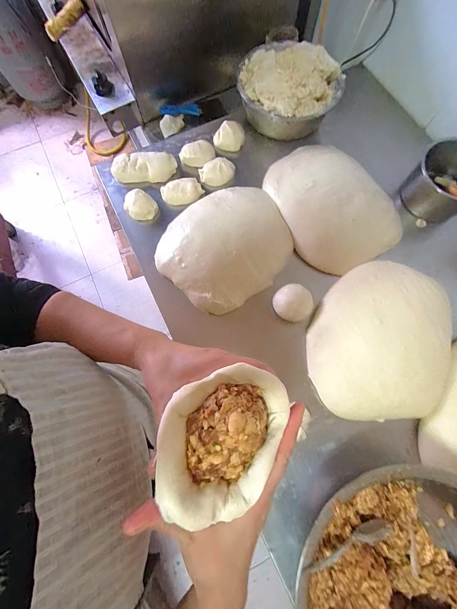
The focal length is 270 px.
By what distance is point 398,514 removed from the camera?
0.442 meters

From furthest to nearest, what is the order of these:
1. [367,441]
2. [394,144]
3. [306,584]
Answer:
[394,144] → [367,441] → [306,584]

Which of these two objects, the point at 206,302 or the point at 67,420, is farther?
the point at 206,302

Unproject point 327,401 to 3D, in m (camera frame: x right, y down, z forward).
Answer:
(0.186, 0.182, 0.504)

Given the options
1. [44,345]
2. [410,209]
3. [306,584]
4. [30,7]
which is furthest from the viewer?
[30,7]

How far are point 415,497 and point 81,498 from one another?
0.544 m

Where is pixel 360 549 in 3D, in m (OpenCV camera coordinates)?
(0.202, 0.375, 0.409)

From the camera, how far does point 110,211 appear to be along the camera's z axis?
1.559 metres

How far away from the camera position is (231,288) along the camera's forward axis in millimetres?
537

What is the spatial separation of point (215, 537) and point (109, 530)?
0.081 meters

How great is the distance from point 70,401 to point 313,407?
1.444 feet

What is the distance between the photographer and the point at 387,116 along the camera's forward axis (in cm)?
72.4

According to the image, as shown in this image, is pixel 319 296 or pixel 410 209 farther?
pixel 410 209

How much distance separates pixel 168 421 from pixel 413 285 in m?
0.522

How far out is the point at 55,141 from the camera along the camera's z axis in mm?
1785

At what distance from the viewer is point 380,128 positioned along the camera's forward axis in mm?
747

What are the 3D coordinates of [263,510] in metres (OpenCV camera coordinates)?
(0.027, 0.157, 0.203)

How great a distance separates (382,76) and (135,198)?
0.821 meters

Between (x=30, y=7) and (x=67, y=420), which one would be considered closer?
(x=67, y=420)

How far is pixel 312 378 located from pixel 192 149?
1.952ft

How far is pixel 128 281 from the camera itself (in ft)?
4.891

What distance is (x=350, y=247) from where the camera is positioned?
57.7 cm

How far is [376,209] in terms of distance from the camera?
1.902 feet
